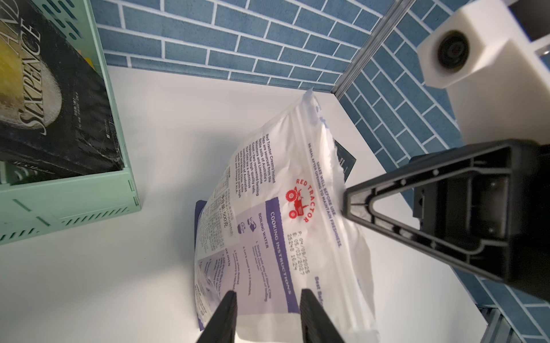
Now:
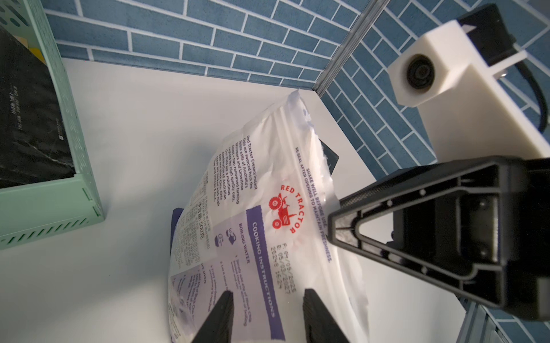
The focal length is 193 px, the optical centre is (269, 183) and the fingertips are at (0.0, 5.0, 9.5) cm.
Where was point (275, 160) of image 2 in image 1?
[292, 156]
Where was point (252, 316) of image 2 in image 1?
[271, 293]
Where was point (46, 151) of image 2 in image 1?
[98, 148]
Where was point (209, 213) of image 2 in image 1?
[231, 204]
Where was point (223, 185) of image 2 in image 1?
[244, 178]
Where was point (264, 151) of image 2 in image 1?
[282, 148]
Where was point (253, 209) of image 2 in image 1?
[271, 200]
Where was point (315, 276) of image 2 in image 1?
[326, 260]
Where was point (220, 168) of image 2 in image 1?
[241, 163]
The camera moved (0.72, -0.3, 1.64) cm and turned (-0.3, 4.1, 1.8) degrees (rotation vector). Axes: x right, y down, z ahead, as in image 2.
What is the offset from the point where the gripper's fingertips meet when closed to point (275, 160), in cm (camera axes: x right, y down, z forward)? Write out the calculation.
Match in image 1: (292, 156)
Lens distortion: small
Corrected for the turn = (292, 156) rotated by (0.3, -4.1, -1.8) degrees = (277, 155)
Parallax in y = 155 - 160 = -5 px, too small to triangulate
Depth: about 11.4 cm
Right of the camera = (x - centre x) * depth / focal length = (275 - 269) * 11.4 / 193 = 0.4 cm
Down from the camera = (y - centre y) * depth / focal length = (160 - 183) * 11.4 / 193 = -1.4 cm
From the fingertips = (right, down, depth) - fingertips = (0.4, -1.4, 11.4) - (0.0, 5.0, 9.5) = (0.4, -6.4, 1.9) cm
If I closed now, would that point be between the fingertips? no
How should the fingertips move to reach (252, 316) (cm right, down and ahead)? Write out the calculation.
Match in image 1: (271, 293)
Lens distortion: small
Corrected for the turn = (271, 293) rotated by (0.3, -4.1, -1.8) degrees = (261, 292)
Parallax in y = 292 - 316 = -24 px
Pixels from centre = 292 - 183 = 109 px
Depth = (focal length * move down - pixels from centre * move ahead) / parallax = (193 * (-0.3) - 109 * 1.64) / (-24) = (-57.9 - 178.76) / (-24) = -236.66 / (-24) = 9.9 cm
Right of the camera: about -0.8 cm
Down from the camera: about 6.4 cm
From the fingertips = (right, down, depth) - fingertips = (-0.8, 6.4, 9.9) - (0.0, 5.0, 9.5) = (-0.8, 1.4, 0.4) cm
If I closed now, would that point be between the fingertips? maybe
